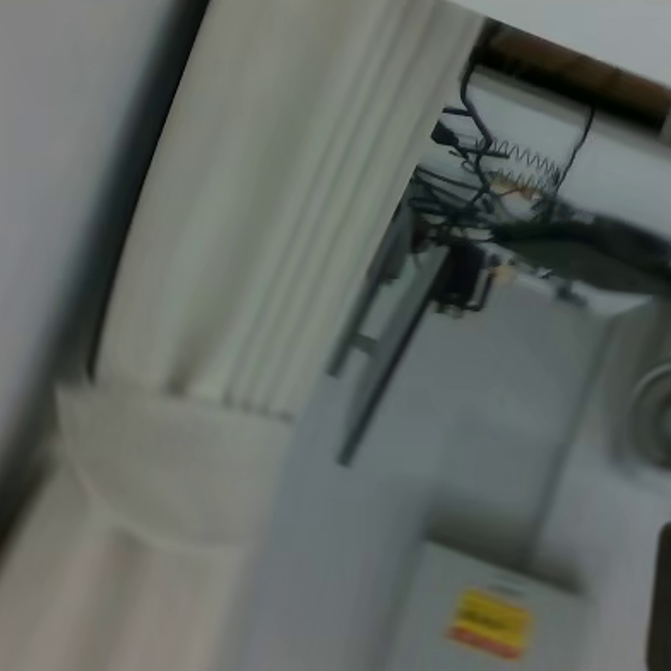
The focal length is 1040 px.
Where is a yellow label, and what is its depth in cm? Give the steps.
Position in the image: (490, 623)
Opposite edges: (456, 611), (528, 634)
Apparent size = sqrt((528 - 456)**2 + (634 - 611)**2) = 76 px
Real size ~ 18.9 cm
Distance = focal length * real size / apparent size = 1040 * 18.9 / 76 = 258.6 cm
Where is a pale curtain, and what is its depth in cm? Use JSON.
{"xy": [293, 238], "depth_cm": 79.5}
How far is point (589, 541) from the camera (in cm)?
262.6
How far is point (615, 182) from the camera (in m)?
1.205
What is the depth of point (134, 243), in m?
0.778
